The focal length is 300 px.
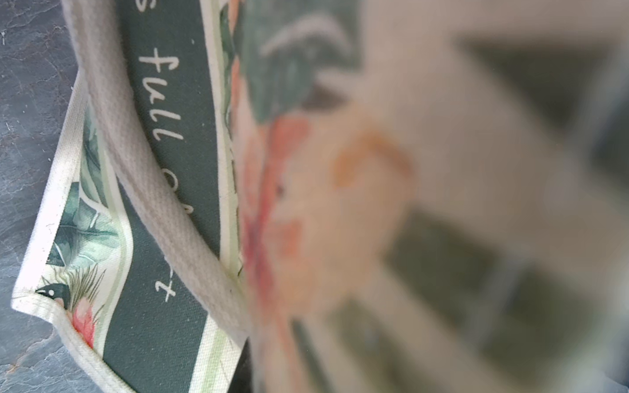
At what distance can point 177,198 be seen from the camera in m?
0.099

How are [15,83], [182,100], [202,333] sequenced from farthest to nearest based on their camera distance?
[15,83] → [202,333] → [182,100]

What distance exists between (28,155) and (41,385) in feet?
0.592

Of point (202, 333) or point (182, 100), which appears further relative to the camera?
point (202, 333)

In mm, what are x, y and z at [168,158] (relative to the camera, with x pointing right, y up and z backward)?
(-51, 12, -98)

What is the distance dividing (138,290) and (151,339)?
21 mm

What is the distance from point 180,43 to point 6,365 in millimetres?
300

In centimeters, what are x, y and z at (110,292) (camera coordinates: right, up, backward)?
(-10.5, -4.6, -14.2)

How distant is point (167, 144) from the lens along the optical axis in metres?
0.097

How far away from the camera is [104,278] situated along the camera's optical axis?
0.144 meters

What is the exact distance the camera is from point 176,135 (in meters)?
0.095

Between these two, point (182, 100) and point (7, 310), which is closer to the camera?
point (182, 100)

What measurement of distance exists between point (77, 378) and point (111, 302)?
16.8cm

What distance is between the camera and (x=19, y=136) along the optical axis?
20.2 cm

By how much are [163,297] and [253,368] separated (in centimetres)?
7.4

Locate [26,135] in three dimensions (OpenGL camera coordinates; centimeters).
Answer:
(-22.3, 4.4, -20.3)

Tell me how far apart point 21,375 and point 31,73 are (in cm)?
22.9

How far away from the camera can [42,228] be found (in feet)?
0.612

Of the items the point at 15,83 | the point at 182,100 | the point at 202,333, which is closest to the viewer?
the point at 182,100

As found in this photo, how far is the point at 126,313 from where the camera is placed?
0.448 feet

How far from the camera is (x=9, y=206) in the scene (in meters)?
0.204

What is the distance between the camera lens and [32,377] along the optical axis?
0.223 m
